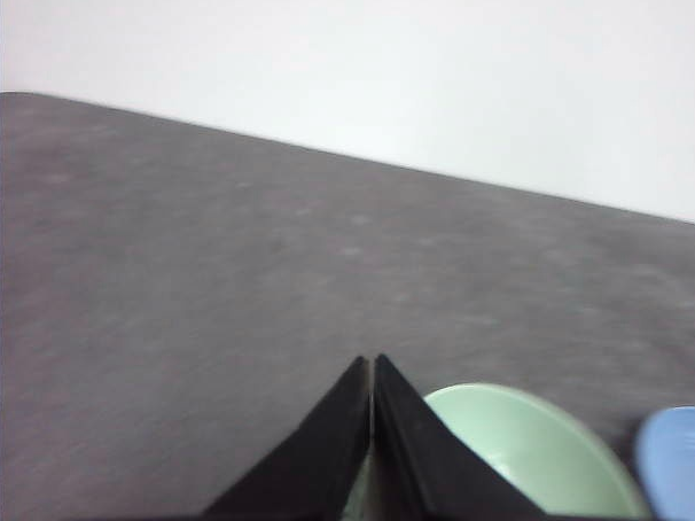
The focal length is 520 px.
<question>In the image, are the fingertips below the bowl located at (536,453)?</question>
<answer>No.</answer>
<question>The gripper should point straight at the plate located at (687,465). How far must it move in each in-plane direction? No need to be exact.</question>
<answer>I'd say 23 cm right and 21 cm down.</answer>
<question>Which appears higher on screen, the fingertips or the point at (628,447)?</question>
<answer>In the photo, the fingertips appear higher than the point at (628,447).</answer>
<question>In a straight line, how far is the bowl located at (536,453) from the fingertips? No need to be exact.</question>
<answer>24 cm in a straight line.</answer>
